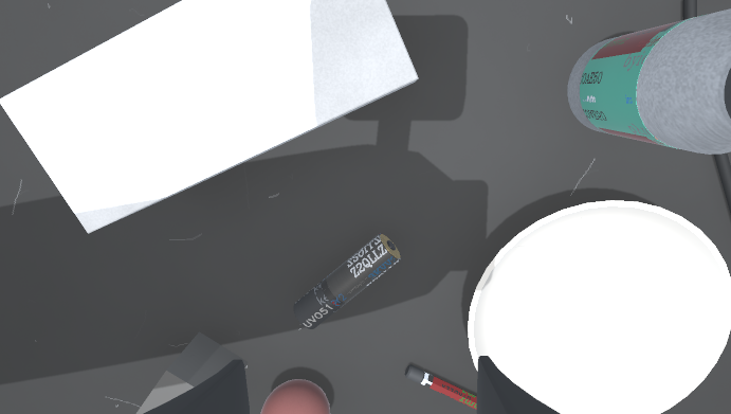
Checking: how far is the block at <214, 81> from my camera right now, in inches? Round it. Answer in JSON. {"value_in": 6}
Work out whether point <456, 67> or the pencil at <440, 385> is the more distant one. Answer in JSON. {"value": "pencil at <440, 385>"}
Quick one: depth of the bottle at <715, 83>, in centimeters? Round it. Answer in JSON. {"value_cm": 11}
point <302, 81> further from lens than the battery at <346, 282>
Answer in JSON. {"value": false}
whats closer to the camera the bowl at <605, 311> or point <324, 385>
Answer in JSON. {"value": "bowl at <605, 311>"}
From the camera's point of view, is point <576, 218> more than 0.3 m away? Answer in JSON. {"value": false}
